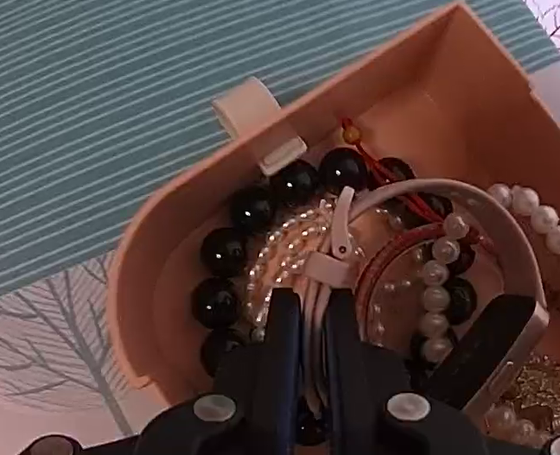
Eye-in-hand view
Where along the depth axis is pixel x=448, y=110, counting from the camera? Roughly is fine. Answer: Approximately 174 mm.
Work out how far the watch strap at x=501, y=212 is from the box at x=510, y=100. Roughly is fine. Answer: Approximately 39 mm.
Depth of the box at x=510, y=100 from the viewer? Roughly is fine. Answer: Approximately 146 mm.
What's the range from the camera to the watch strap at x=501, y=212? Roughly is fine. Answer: Approximately 131 mm.
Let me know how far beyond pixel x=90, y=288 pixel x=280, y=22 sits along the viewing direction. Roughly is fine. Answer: Approximately 25 mm.
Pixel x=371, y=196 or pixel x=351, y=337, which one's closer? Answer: Pixel x=351, y=337.
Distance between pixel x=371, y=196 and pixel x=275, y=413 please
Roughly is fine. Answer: Approximately 75 mm.
